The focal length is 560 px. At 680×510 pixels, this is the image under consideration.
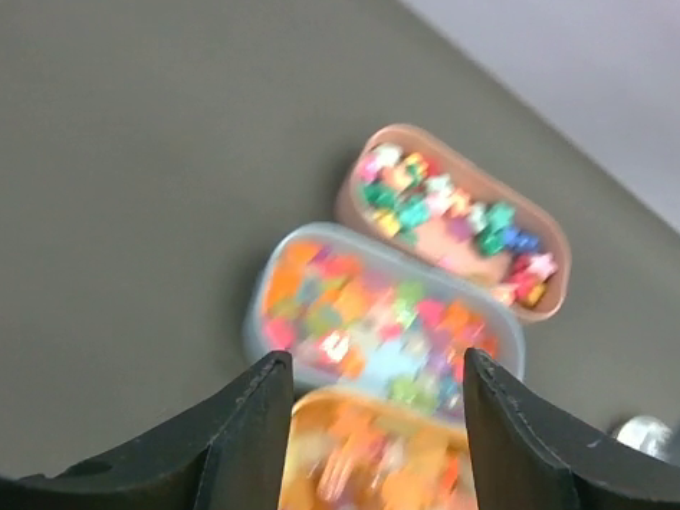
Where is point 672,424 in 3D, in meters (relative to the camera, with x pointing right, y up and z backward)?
(0.299, -0.152, -0.476)

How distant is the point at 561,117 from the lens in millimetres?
625

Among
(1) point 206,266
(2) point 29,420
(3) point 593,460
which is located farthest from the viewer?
(1) point 206,266

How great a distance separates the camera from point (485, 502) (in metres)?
0.112

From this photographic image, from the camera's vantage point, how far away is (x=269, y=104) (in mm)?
443

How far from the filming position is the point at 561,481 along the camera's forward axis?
66mm

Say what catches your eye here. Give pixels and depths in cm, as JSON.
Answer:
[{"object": "trays", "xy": [452, 213], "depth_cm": 45.2}]

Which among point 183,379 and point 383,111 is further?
point 383,111

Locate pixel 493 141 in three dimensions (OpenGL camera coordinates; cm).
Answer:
(14.7, 10.8, -53.4)

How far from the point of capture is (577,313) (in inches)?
19.07

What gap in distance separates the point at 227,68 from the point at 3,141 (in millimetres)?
165

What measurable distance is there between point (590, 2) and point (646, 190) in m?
0.227

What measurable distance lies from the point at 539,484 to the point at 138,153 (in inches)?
14.19

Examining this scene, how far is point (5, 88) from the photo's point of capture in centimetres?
36.4

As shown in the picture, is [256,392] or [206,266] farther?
[206,266]

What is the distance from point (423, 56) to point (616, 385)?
350 millimetres

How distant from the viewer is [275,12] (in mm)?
486

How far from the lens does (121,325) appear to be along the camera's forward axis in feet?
1.087
